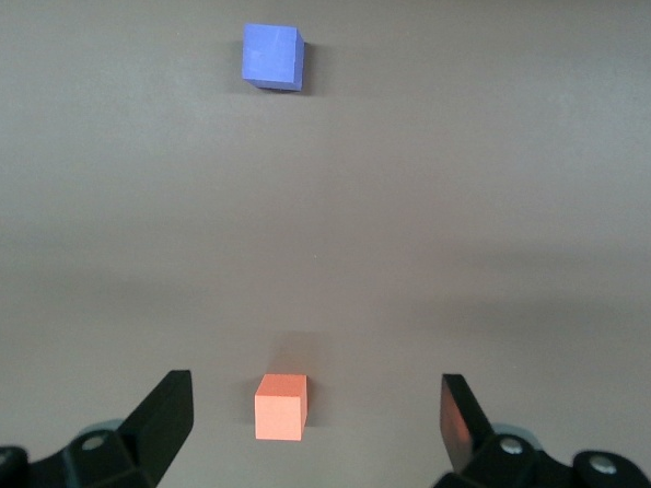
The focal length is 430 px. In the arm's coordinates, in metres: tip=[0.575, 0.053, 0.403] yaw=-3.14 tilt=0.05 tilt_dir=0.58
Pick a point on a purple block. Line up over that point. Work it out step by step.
Purple block: pixel (271, 56)
Where the gripper would land: (349, 229)
Gap right in the image ~ -0.084 m
Gap up in the image ~ 0.205 m
Image right, in the arm's axes = (cos(yaw), sin(yaw)) = (cos(-3.14), sin(-3.14)) = (-1.000, -0.002)
Image up, in the arm's axes = (-sin(yaw), cos(yaw)) = (0.002, -1.000)
Move = gap right * image right + gap up * image up = -0.084 * (-1.000, -0.002) + 0.205 * (0.002, -1.000) = (0.084, -0.205) m
Goal = tip + move = (0.575, 0.053) + (0.084, -0.205) = (0.659, -0.152) m
Length of the move = sqrt(0.084**2 + (-0.205)**2) = 0.222 m
Already lined up (within 0.02 m)? 0.222 >= 0.02, so no
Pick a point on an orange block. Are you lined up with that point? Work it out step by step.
Orange block: pixel (281, 407)
Where the gripper would land: (349, 229)
Gap right in the image ~ -0.087 m
Gap up in the image ~ -0.223 m
Image right, in the arm's axes = (cos(yaw), sin(yaw)) = (cos(-3.14), sin(-3.14)) = (-1.000, -0.002)
Image up, in the arm's axes = (-sin(yaw), cos(yaw)) = (0.002, -1.000)
Move = gap right * image right + gap up * image up = -0.087 * (-1.000, -0.002) + (-0.223) * (0.002, -1.000) = (0.087, 0.223) m
Goal = tip + move = (0.575, 0.053) + (0.087, 0.223) = (0.662, 0.276) m
Length of the move = sqrt(0.087**2 + 0.223**2) = 0.239 m
Lined up (within 0.02 m)? 0.239 >= 0.02, so no
